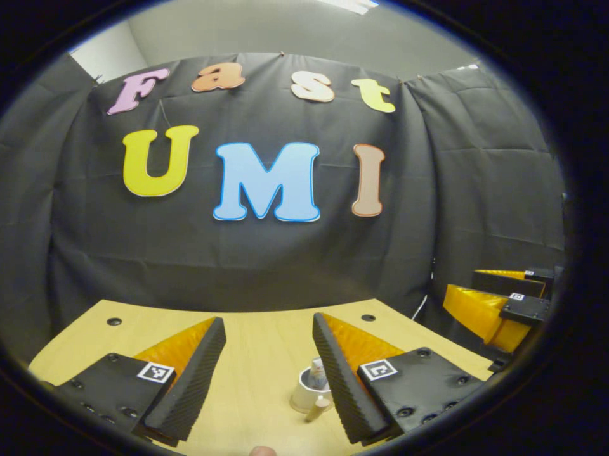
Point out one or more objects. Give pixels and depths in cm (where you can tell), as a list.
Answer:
- cup (306, 396)
- bench (255, 368): 39.1 cm

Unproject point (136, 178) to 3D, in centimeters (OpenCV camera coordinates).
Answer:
(-53.3, -19.1, 47.1)

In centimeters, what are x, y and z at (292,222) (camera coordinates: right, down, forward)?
(-3.7, -2.0, 65.1)

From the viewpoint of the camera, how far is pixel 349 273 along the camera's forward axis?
743mm

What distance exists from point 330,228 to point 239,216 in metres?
0.305

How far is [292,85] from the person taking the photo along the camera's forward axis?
22.92 inches

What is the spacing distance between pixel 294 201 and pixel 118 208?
23.95 inches

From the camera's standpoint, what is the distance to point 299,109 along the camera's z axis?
1.969ft

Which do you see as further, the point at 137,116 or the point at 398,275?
the point at 398,275

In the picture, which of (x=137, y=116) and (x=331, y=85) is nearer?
(x=137, y=116)

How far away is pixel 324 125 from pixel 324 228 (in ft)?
1.365

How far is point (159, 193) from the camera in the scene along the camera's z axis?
50.3cm

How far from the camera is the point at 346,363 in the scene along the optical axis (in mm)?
74

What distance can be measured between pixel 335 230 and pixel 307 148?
32.9 cm

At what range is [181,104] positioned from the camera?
0.483 m

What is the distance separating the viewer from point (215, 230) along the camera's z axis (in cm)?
57.9

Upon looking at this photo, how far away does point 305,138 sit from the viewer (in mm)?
614
